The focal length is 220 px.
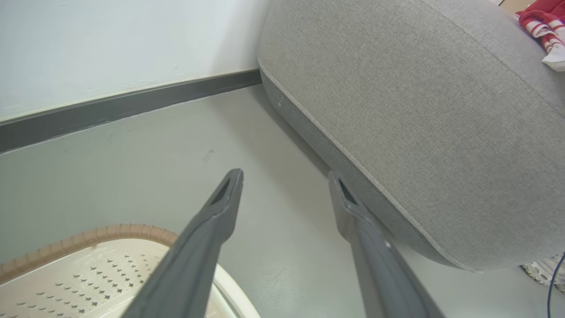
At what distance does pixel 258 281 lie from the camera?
31.0cm

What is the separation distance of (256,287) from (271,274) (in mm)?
29

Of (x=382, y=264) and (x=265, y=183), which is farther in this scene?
(x=265, y=183)

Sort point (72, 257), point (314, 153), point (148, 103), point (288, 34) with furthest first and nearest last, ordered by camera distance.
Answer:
point (314, 153)
point (148, 103)
point (288, 34)
point (72, 257)

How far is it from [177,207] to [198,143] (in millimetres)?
128

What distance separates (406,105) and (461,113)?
0.061 metres

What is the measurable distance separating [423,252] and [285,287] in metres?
0.245

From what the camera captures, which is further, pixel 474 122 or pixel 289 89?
pixel 289 89

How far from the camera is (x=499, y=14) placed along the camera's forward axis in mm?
261

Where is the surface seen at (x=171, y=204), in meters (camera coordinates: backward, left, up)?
(-0.319, 0.172, -0.054)

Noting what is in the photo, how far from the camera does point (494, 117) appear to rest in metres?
0.225

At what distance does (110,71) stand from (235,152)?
0.227 m

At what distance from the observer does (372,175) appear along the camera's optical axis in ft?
1.125

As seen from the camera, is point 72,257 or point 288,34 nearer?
point 72,257

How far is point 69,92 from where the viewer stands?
275 millimetres

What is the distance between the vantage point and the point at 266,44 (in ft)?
1.215

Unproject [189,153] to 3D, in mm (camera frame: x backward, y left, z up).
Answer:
(-375, 169, 28)

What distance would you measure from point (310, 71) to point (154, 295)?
1.132 feet

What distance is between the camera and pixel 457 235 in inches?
11.62

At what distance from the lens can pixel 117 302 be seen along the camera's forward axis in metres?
0.220

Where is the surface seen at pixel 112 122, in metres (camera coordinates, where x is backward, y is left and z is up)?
(-0.348, 0.293, 0.079)

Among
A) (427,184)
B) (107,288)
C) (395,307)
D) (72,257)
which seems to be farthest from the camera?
(427,184)

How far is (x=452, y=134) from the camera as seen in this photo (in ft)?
0.828
